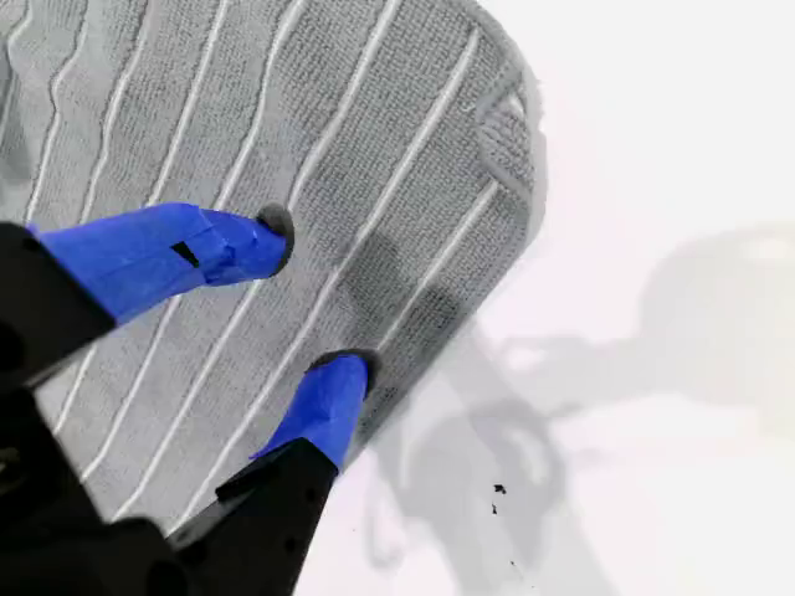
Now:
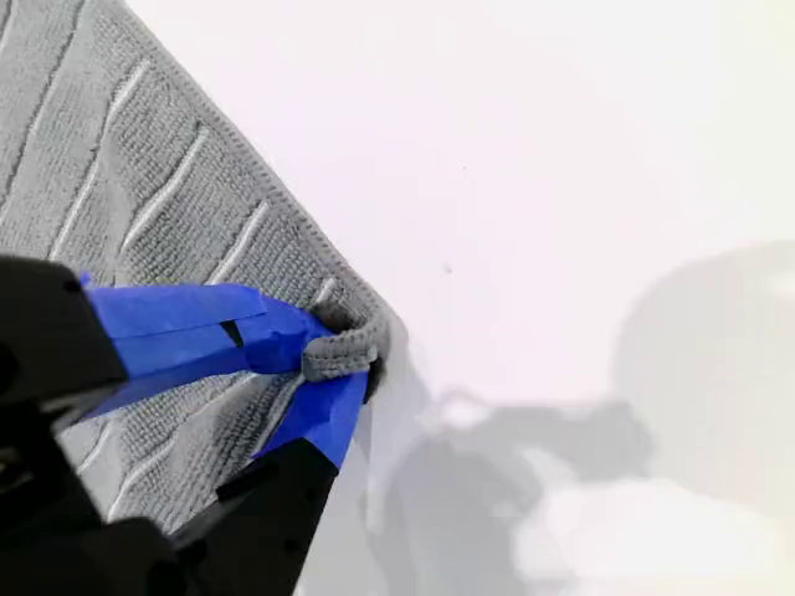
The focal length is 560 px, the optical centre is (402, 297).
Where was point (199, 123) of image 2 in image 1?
out of view
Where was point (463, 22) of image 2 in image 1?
out of view
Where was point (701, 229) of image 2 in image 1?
out of view
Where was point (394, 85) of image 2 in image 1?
out of view
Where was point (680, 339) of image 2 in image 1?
out of view
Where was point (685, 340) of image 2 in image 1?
out of view
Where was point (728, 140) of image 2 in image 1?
out of view
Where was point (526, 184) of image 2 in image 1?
out of view
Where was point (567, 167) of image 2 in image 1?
out of view
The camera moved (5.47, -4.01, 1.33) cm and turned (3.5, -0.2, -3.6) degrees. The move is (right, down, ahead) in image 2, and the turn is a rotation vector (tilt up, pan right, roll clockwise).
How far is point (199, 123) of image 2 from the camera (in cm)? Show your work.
Match in image 1: out of view, so can't triangulate
Depth: about 16.0 cm
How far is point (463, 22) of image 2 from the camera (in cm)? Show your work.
Match in image 1: out of view, so can't triangulate
Depth: about 12.4 cm
